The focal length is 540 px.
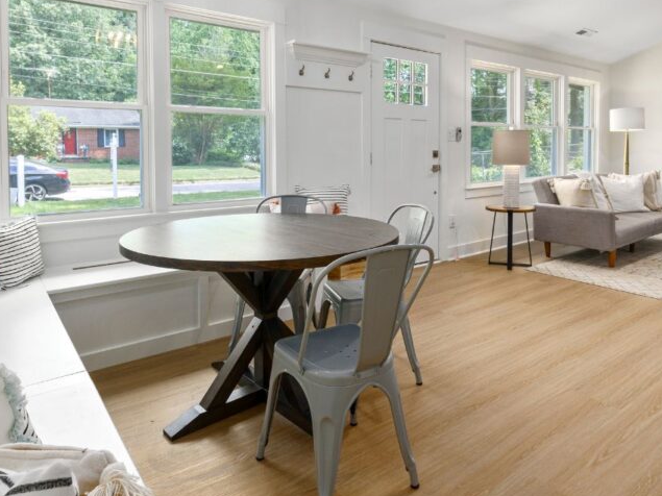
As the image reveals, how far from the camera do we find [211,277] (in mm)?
3428

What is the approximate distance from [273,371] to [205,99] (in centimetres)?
249

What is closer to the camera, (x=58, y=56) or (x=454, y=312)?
(x=58, y=56)

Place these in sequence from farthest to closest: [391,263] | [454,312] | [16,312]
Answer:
1. [454,312]
2. [16,312]
3. [391,263]

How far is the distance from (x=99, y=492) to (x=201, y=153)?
3346 millimetres

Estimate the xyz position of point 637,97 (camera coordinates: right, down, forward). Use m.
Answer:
(4.44, -2.18, 7.36)

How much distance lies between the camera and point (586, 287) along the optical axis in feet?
14.7

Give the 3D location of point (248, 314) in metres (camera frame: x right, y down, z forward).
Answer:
(-0.54, 0.44, 3.64)

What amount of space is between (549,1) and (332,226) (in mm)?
4166

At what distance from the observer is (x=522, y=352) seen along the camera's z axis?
10.2 feet

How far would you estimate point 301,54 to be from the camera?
4.23 metres

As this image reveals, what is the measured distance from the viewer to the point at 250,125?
4115 millimetres

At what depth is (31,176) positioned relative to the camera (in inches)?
130

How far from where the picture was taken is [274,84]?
13.4 ft

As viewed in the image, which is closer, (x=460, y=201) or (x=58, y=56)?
(x=58, y=56)

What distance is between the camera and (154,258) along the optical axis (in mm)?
1988

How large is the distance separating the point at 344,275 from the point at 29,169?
7.02 ft

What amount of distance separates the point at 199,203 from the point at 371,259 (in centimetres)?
248

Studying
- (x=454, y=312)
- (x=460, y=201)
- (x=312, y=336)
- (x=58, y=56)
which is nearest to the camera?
(x=312, y=336)

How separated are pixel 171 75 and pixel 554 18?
4248mm

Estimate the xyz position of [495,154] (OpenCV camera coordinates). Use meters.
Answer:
(1.62, -0.92, 5.11)

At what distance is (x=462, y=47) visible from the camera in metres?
5.54

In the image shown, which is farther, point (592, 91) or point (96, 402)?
point (592, 91)
